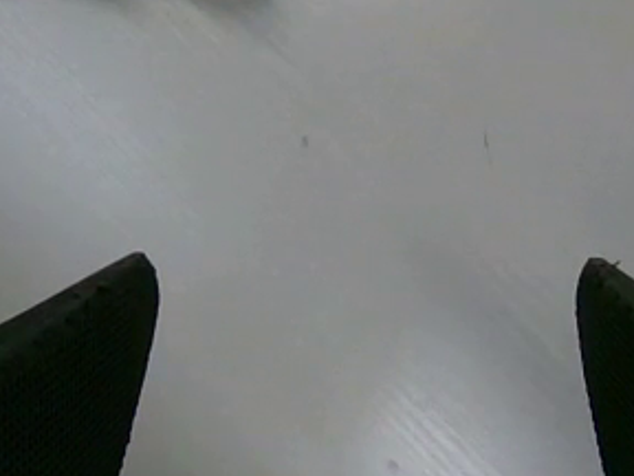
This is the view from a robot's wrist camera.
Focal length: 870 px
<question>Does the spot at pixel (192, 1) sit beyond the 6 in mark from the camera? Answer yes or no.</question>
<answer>yes</answer>
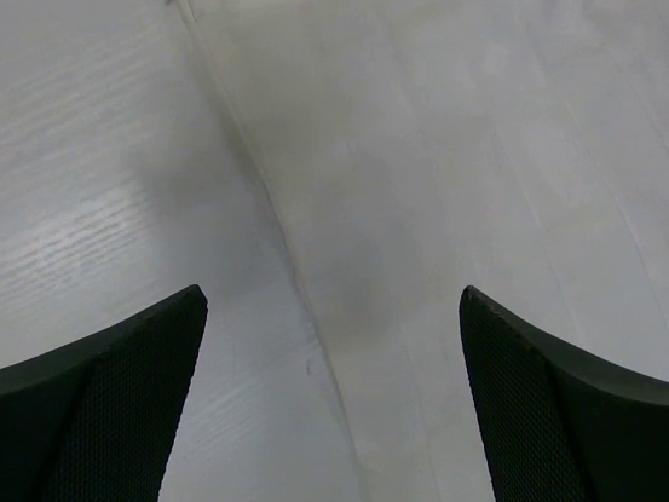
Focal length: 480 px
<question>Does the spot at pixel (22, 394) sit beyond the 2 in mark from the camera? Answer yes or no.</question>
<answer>yes</answer>
